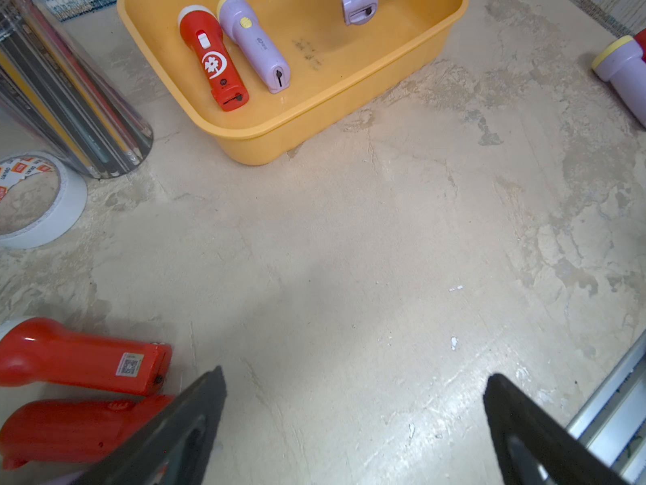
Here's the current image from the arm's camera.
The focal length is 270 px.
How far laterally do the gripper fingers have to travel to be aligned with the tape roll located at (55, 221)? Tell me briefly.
29.1 centimetres to the left, more or less.
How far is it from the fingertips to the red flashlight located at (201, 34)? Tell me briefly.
38.8 centimetres in a straight line.
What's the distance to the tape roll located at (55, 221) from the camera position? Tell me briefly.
Depth: 26.0 centimetres.
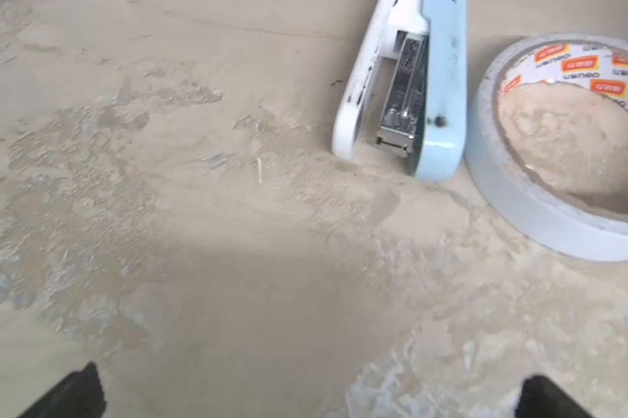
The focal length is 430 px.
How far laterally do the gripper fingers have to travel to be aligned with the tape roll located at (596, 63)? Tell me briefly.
12.5 centimetres to the right, more or less.
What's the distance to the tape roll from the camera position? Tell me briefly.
Depth: 19.1 centimetres.
